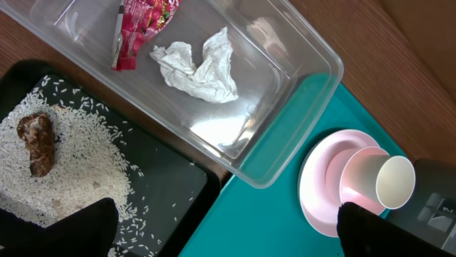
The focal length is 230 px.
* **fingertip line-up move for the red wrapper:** 10.0 centimeters left / 7.3 centimeters up
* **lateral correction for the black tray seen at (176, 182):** left
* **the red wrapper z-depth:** 27.8 centimeters
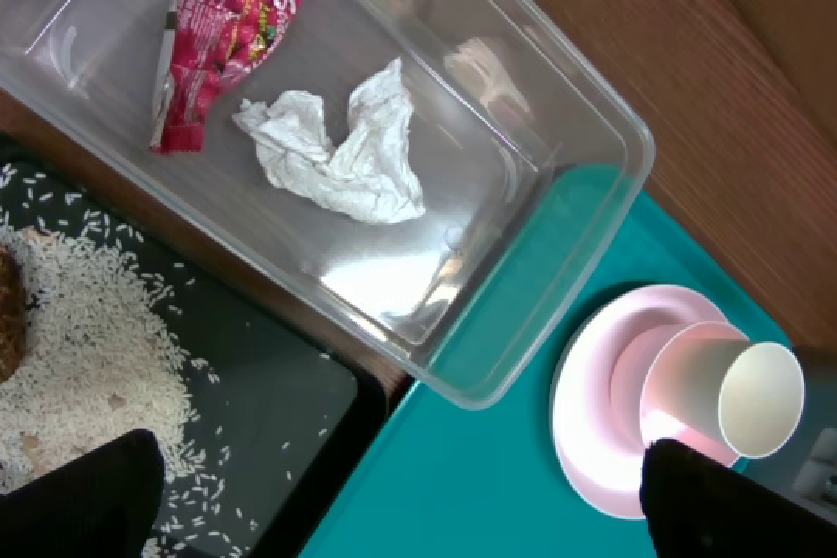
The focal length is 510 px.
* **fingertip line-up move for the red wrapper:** 9.9 centimeters left / 7.3 centimeters up
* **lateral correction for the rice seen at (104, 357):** left
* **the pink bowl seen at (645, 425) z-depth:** 36.0 centimeters
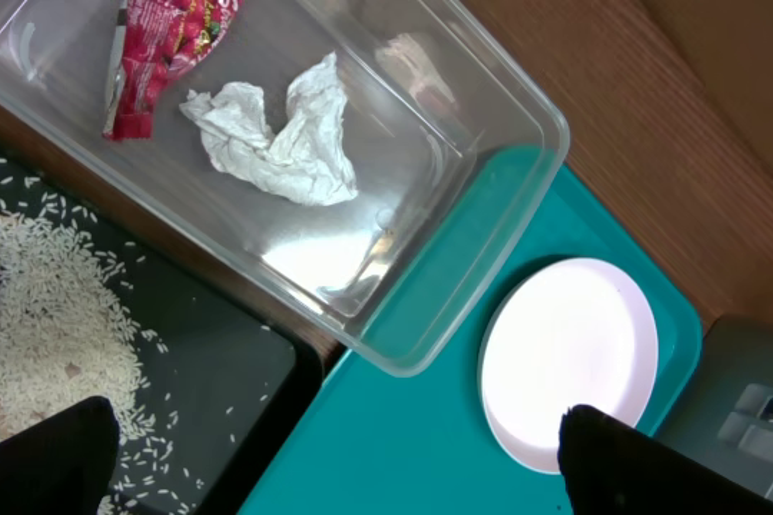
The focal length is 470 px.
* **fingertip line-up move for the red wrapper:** 10.1 centimeters left / 7.3 centimeters up
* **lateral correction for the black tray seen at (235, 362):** left
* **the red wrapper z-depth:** 27.7 centimeters
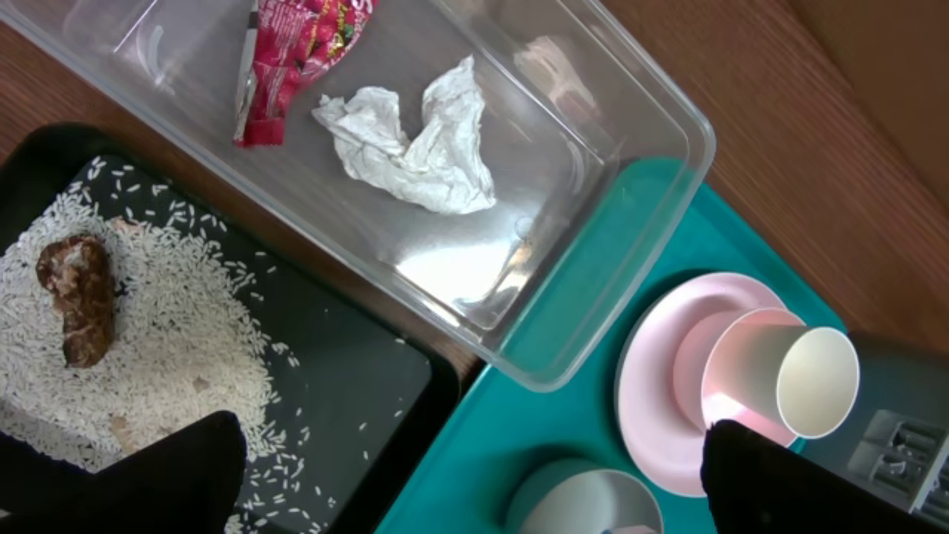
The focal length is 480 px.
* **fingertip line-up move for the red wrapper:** 9.9 centimeters left / 7.3 centimeters up
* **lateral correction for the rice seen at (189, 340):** left
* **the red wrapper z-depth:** 27.6 centimeters
